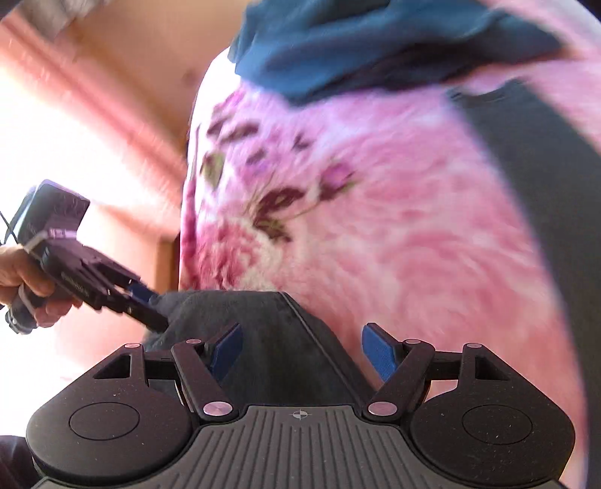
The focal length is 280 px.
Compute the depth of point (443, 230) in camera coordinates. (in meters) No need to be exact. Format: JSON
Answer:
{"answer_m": 0.17}
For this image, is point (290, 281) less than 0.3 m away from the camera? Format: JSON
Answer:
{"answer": true}
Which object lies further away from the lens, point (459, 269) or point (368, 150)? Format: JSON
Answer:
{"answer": "point (368, 150)"}
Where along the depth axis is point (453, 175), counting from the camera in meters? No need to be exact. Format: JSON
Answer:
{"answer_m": 0.18}
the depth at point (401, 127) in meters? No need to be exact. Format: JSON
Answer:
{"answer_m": 0.21}
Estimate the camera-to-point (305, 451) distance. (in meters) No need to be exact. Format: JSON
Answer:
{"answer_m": 0.04}
